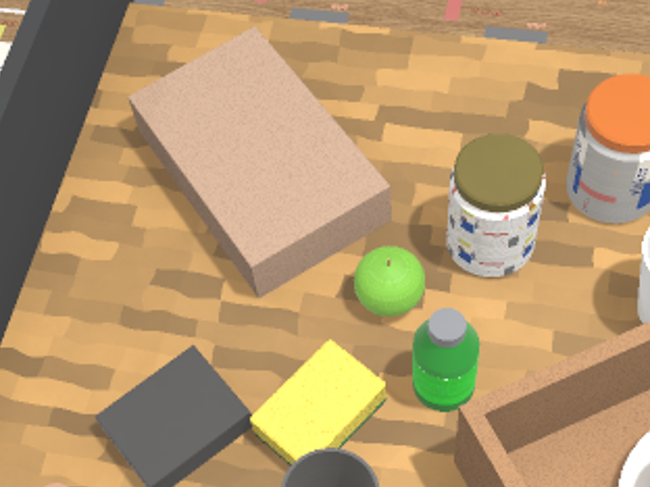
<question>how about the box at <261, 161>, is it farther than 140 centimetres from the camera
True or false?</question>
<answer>false</answer>
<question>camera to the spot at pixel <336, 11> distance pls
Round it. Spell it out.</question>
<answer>two hundred twenty-eight centimetres</answer>
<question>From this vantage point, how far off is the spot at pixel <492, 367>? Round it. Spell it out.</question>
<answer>one hundred five centimetres</answer>
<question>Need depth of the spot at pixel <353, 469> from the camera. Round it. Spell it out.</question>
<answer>ninety-two centimetres</answer>
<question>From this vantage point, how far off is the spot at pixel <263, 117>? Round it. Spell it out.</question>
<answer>one hundred fourteen centimetres</answer>
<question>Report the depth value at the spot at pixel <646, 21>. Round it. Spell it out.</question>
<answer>two hundred twenty-one centimetres</answer>
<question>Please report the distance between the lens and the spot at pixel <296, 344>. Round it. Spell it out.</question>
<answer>one hundred seven centimetres</answer>
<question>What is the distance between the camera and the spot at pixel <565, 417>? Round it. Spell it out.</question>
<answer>ninety-nine centimetres</answer>
